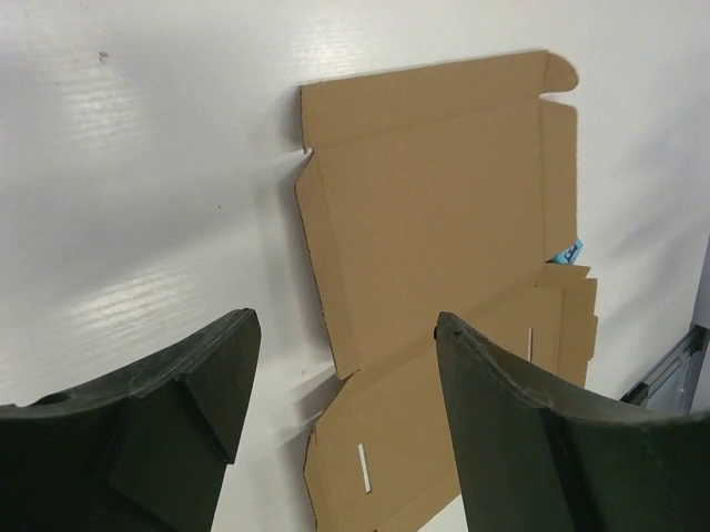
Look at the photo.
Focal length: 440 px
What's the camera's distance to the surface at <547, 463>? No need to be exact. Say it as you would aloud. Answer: sixty-five millimetres
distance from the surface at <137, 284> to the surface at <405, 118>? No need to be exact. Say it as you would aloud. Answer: one hundred sixty-six millimetres
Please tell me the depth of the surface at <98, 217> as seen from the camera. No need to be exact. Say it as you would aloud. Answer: one hundred seventy-two millimetres
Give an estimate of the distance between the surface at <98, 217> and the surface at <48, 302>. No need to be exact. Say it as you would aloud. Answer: thirty-eight millimetres
